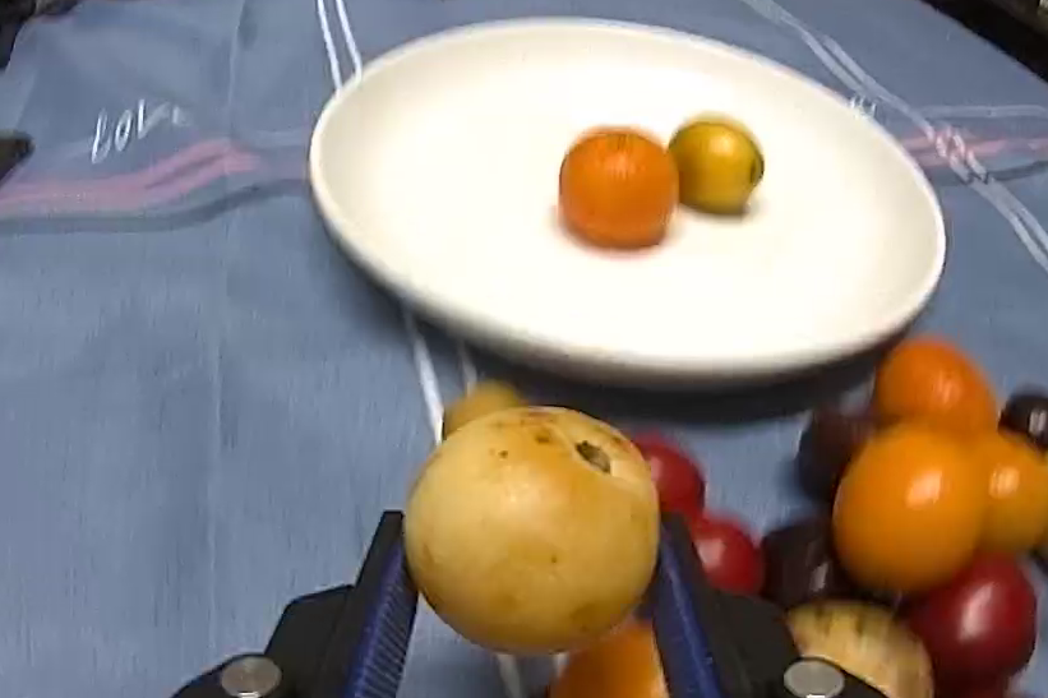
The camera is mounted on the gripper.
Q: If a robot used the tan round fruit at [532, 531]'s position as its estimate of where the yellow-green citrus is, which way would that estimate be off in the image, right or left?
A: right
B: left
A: B
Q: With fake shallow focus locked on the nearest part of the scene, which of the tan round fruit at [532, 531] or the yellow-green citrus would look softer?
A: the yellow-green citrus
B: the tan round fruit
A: A
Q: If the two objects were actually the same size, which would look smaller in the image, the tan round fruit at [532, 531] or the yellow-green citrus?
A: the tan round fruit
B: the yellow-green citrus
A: B
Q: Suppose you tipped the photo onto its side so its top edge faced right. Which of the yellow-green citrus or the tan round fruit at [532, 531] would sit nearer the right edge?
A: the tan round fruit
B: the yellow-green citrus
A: B
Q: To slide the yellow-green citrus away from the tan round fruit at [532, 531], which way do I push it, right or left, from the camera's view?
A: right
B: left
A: A
